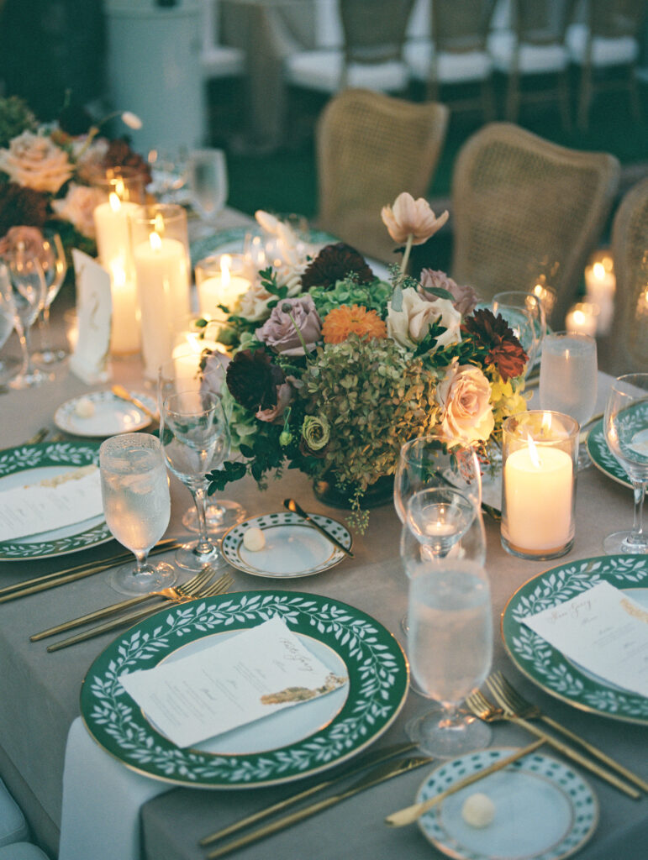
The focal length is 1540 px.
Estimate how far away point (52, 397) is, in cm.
204.2
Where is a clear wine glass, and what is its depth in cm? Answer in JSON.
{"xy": [450, 652], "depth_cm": 124.9}
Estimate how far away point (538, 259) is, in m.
2.675
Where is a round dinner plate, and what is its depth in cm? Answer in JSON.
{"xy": [280, 731], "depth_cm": 133.2}
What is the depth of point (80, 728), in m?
1.360
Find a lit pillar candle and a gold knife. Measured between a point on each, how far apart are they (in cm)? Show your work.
Lit pillar candle: at (118, 270), depth ≈ 221.2 cm
Gold knife: at (309, 791), depth ≈ 127.1 cm
Offset across the image ≈ 60.0 cm
Depth offset = 221.2 − 127.1 = 94.1 cm
Total distance = √(offset across the image² + depth offset²) = √(60.0² + 94.1²) = 111.6 cm
